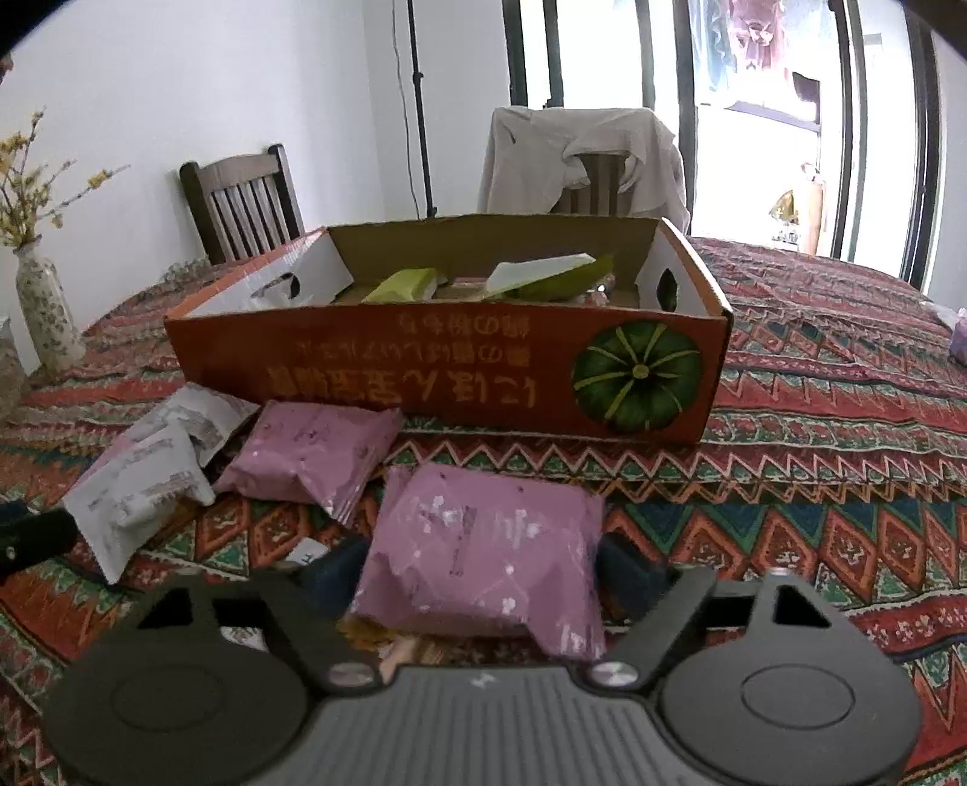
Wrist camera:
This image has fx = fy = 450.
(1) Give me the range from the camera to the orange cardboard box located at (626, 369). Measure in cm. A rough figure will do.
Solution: Estimated at 19 centimeters.
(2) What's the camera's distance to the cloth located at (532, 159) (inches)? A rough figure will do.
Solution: Estimated at 39 inches.
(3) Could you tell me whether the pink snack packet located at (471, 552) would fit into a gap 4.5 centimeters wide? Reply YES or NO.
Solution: NO
